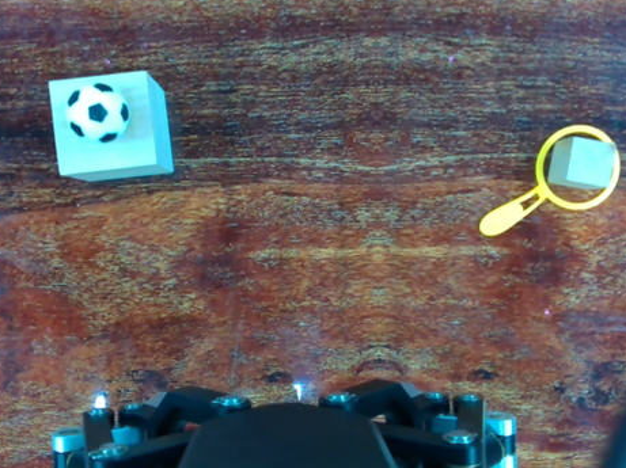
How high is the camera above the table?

The camera is at 44.7 cm.

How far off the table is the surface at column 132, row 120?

It's 6.3 cm up.

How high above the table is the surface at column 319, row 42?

Its height is 0.0 cm.

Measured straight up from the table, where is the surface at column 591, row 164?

It's 3.1 cm up.

